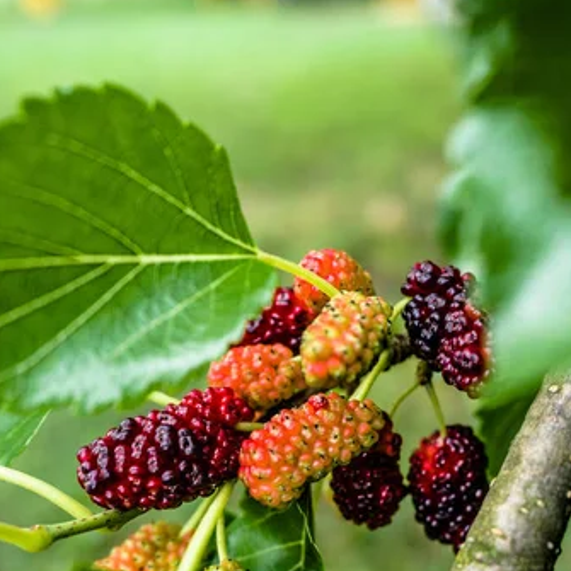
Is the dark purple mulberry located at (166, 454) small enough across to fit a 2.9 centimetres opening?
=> yes
